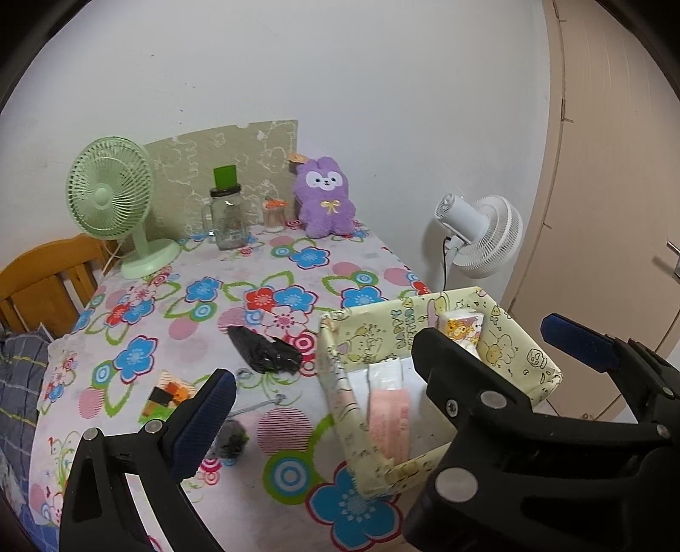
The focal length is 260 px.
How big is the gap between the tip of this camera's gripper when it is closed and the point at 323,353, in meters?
0.093

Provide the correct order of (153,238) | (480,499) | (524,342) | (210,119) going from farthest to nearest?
(153,238), (210,119), (524,342), (480,499)

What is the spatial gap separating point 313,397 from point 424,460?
0.544 ft

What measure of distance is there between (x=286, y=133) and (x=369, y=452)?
2.249 feet

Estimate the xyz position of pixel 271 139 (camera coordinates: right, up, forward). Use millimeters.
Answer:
(-182, 399, 561)

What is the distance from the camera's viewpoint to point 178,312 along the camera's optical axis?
37.5 cm

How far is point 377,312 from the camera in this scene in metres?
0.248

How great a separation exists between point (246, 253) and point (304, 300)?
0.220m

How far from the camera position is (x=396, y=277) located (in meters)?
0.475

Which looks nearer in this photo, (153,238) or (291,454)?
(291,454)

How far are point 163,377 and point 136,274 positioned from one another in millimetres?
386

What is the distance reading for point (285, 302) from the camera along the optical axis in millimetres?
405

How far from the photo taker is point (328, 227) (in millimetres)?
592

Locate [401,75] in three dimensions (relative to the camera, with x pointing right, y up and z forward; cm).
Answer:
(16.8, 63.4, 53.3)

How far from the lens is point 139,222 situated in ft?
1.293

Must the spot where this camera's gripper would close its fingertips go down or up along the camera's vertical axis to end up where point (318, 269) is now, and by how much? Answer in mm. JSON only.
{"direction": "up", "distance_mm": 86}

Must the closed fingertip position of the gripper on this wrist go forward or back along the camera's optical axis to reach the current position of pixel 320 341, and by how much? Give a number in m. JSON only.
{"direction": "forward", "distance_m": 0.101}

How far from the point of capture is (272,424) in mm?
243

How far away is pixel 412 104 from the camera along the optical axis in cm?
59.7

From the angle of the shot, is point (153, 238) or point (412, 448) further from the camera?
point (153, 238)

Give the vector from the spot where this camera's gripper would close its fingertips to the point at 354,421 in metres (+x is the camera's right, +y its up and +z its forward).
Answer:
(0.007, -0.044, 0.023)

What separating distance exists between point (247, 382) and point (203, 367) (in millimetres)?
67

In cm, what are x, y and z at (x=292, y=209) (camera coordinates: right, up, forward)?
(-14.1, 24.3, 69.3)

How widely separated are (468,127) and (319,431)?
0.954 meters

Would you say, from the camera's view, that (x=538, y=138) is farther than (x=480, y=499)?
Yes

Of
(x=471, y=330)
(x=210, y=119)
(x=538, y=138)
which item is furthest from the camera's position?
(x=538, y=138)

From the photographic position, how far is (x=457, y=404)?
0.065 m
